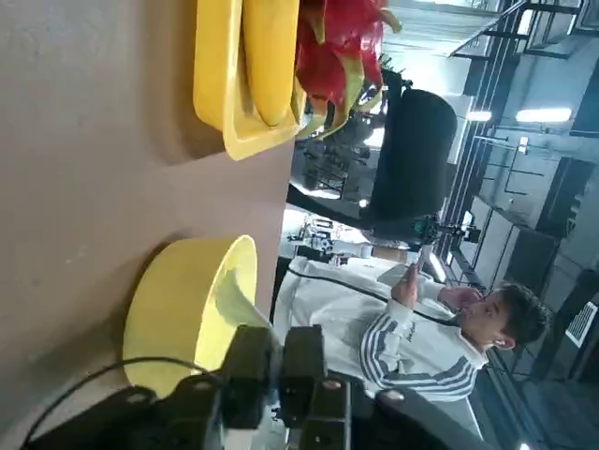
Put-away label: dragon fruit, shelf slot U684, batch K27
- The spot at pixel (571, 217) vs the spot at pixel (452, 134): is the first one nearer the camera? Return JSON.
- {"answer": false}
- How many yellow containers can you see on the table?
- There are two yellow containers on the table.
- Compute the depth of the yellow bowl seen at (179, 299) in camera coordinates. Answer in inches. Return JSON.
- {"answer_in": 7.2}
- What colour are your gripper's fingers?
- My gripper's fingers are black.
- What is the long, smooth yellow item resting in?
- A yellow rectangular basket
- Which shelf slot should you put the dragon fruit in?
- The dragon fruit should go in shelf slot U684.
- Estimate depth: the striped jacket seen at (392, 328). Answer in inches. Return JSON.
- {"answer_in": 46.4}
